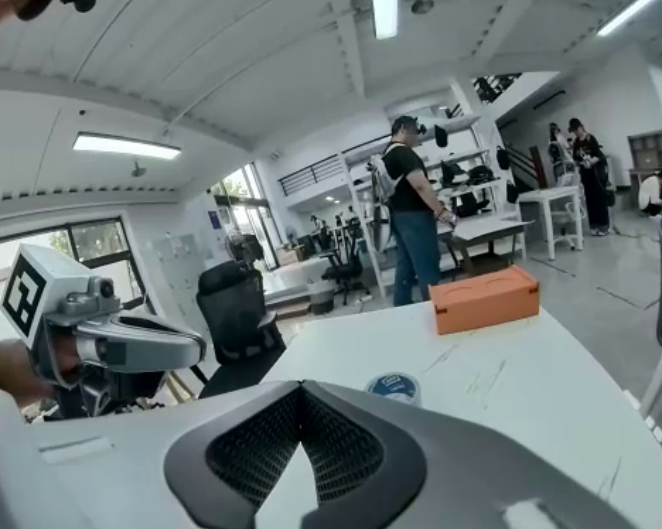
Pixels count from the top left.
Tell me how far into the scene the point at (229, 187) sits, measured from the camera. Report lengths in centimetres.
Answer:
472.1
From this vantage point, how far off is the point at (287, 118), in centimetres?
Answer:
297.2
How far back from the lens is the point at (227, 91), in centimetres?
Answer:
187.8
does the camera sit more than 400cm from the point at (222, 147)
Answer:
Nope
